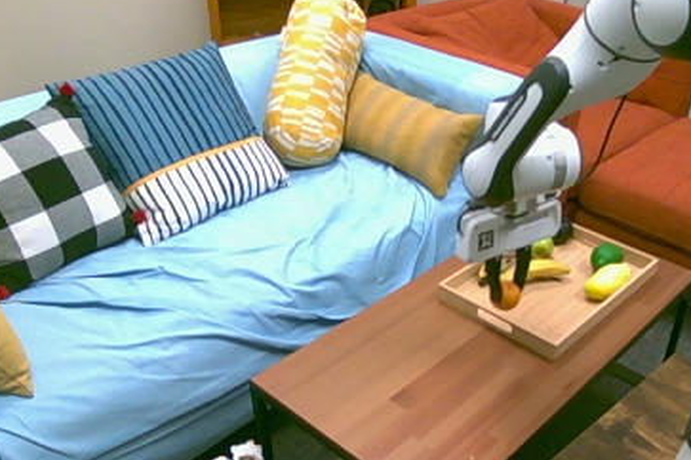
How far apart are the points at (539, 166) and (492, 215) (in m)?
0.160
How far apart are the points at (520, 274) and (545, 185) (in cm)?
25.7
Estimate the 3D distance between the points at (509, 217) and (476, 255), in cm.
8.1
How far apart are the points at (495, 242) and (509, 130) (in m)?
0.271
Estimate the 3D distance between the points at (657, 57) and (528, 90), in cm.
15.8
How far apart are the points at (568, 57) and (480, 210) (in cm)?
34.1
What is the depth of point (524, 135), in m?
0.981
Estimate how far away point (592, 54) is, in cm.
89.1
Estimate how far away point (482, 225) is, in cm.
120.6
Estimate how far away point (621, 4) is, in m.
0.840
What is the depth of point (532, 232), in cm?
127.1
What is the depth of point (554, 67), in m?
0.920
